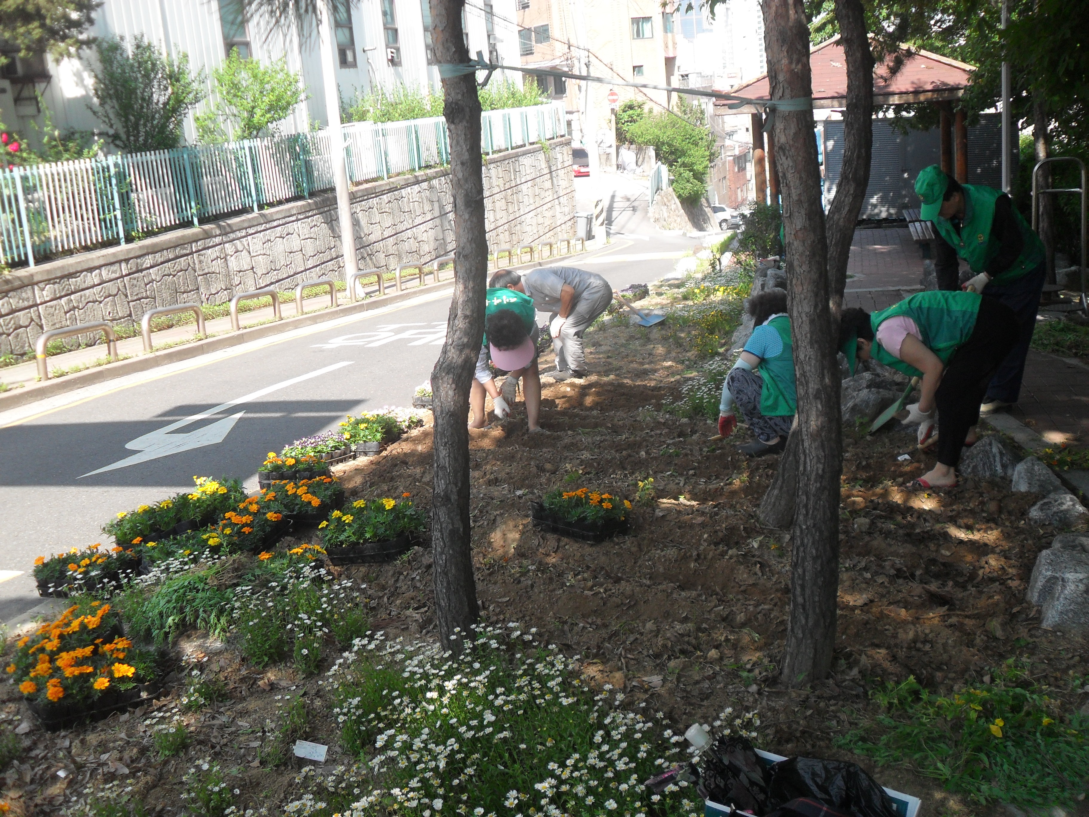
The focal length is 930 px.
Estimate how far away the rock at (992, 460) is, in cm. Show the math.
Endpoints: (959, 461), (1018, 461)
Physical size ≈ 32.9 cm
Size in pixels = 1018 - 959 = 59 px
Depth = focal length * physical size / size in pixels = 930 * 32.9 / 59 = 518.6 cm
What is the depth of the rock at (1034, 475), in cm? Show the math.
Endpoints: (1011, 486), (1063, 486)
Physical size ≈ 27.3 cm
Size in pixels = 1063 - 1011 = 52 px
Depth = focal length * physical size / size in pixels = 930 * 27.3 / 52 = 488.2 cm
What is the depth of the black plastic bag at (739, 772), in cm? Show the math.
Endpoints: (738, 736), (738, 809)
Physical size ≈ 20.9 cm
Size in pixels = 809 - 736 = 73 px
Depth = focal length * physical size / size in pixels = 930 * 20.9 / 73 = 266.3 cm
